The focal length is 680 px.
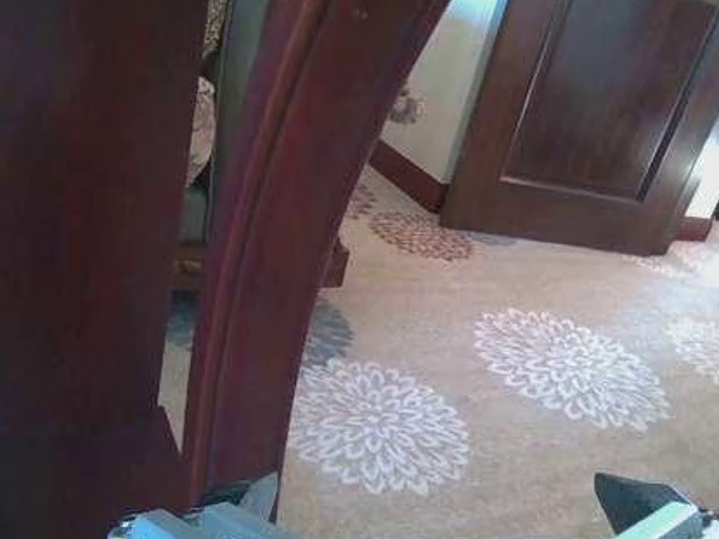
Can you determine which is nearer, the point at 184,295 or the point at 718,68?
the point at 184,295

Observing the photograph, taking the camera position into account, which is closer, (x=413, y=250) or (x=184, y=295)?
(x=184, y=295)

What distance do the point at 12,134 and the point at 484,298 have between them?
1.16m

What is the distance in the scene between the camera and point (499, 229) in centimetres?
205.0

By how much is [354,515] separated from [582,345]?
831 mm

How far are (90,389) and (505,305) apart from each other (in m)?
1.05

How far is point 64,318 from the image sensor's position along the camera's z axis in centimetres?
74.9

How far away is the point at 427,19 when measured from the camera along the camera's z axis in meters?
0.33

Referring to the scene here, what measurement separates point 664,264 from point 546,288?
0.70 m

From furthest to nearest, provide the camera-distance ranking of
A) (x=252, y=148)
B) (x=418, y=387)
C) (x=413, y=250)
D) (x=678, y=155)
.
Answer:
(x=678, y=155) > (x=413, y=250) > (x=418, y=387) > (x=252, y=148)

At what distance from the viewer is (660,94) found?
6.461 ft

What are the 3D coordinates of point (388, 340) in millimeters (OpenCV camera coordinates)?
(59, 142, 1340)

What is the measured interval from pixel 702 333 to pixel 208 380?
5.531 ft

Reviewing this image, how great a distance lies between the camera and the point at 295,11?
316 mm

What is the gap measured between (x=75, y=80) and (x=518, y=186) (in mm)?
1531

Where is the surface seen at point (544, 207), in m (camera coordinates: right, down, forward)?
(0.564, -0.188, 2.053)

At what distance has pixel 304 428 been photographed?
103.5 cm

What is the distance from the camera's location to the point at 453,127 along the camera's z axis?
2.01 metres

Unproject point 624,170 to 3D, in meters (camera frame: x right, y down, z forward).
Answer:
(0.815, -0.303, 2.065)

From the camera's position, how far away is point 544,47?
1829mm

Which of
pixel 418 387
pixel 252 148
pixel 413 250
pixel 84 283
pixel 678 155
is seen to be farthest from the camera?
pixel 678 155

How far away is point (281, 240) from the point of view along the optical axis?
403 mm

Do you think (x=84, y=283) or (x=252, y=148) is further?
(x=84, y=283)
